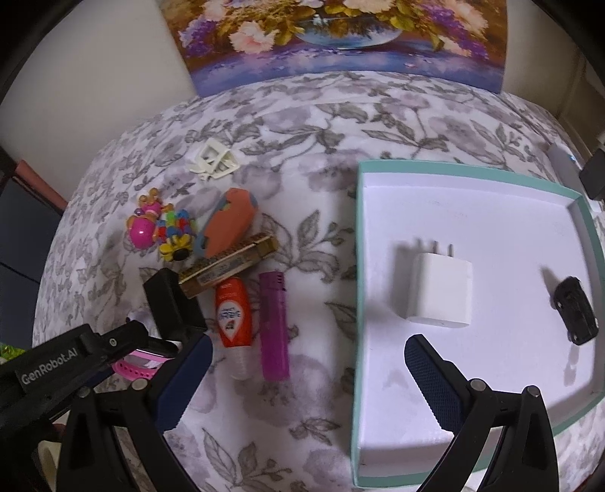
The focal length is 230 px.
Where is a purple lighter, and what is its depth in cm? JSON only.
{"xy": [274, 328], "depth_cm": 15.9}
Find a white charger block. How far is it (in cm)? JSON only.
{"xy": [442, 281], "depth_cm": 12.6}
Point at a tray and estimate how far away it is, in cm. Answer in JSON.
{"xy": [393, 441], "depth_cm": 11.9}
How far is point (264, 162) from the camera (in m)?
0.229
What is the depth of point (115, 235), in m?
0.253
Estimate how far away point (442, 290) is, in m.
0.124
